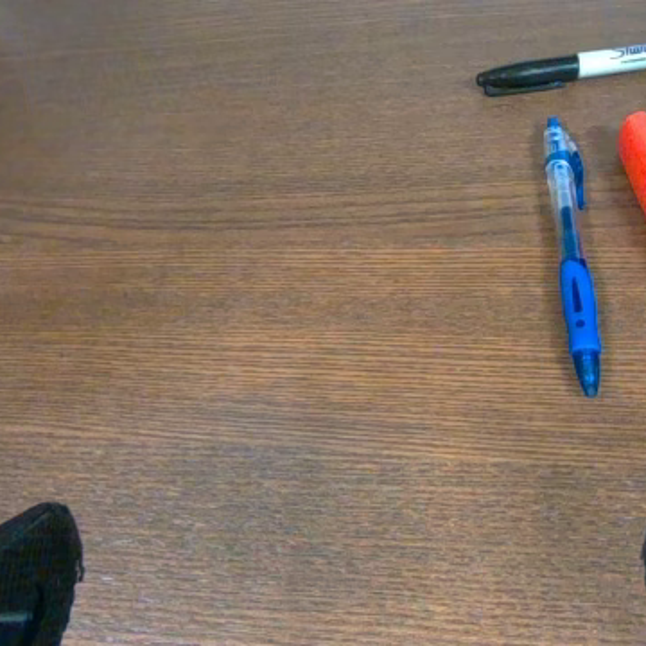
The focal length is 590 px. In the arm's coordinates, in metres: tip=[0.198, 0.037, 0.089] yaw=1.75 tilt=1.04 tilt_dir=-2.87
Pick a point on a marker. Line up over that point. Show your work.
Marker: pixel (537, 74)
Going straight down, the gripper lands at: (417, 612)
Offset right in the picture: about 0.071 m
Offset up in the picture: about 0.245 m
Picture right, in the arm's axes = (cos(yaw), sin(yaw)) = (cos(1.75), sin(1.75)) = (-0.178, 0.984)
Picture up, in the arm's axes = (-sin(yaw), cos(yaw)) = (-0.984, -0.178)
Move = offset right * picture right + offset up * picture up = 0.071 * (-0.178, 0.984) + 0.245 * (-0.984, -0.178) = (-0.254, 0.026) m
Goal = tip + move = (0.198, 0.037) + (-0.254, 0.026) = (-0.056, 0.063) m
Distance to move = sqrt((-0.254)^2 + 0.026^2) = 0.255 m
Lined up before the move (within 0.02 m)? 0.255 >= 0.02, so no
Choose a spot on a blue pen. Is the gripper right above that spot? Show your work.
Blue pen: pixel (566, 162)
Going straight down, the gripper lands at: (417, 612)
Offset right in the picture: about 0.073 m
Offset up in the picture: about 0.179 m
Picture right, in the arm's axes = (cos(yaw), sin(yaw)) = (cos(1.75), sin(1.75)) = (-0.178, 0.984)
Picture up, in the arm's axes = (-sin(yaw), cos(yaw)) = (-0.984, -0.178)
Move = offset right * picture right + offset up * picture up = 0.073 * (-0.178, 0.984) + 0.179 * (-0.984, -0.178) = (-0.189, 0.040) m
Goal = tip + move = (0.198, 0.037) + (-0.189, 0.040) = (0.009, 0.077) m
Distance to move = sqrt((-0.189)^2 + 0.040^2) = 0.193 m
Lined up (within 0.02 m)? 0.193 >= 0.02, so no
